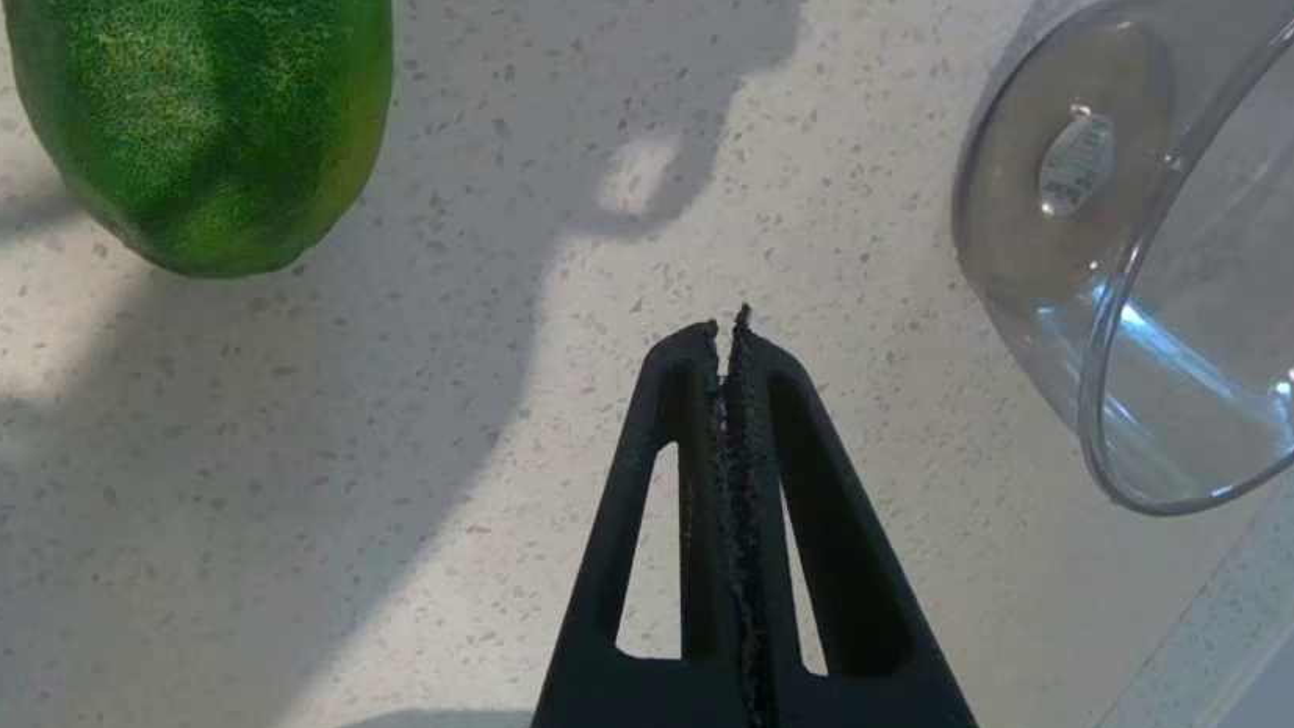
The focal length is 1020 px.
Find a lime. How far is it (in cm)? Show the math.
Position in the image: (197, 52)
Edge pixels: (11, 62), (391, 62)
Span in pixels = 391 − 11 = 380 px
True span ≈ 5.8 cm
Depth = focal length × true span ÷ span in pixels = 1020 × 5.8 ÷ 380 = 15.6 cm
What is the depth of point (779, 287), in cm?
29.5
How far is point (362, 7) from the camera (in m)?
0.165
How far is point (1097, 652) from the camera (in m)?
0.503
